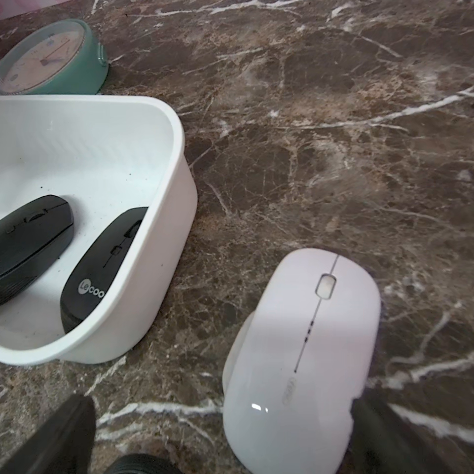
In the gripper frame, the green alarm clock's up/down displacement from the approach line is 7.2 centimeters up.
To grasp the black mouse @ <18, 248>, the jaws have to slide left.
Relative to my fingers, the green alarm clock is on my left.
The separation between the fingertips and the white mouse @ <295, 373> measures 6.5 centimeters.
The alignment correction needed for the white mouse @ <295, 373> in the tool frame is 3.4 centimeters right and 3.5 centimeters down.
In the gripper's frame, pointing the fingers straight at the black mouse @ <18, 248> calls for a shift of 14.6 centimeters left and 3.5 centimeters down.
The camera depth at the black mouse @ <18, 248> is 24.2 centimeters.
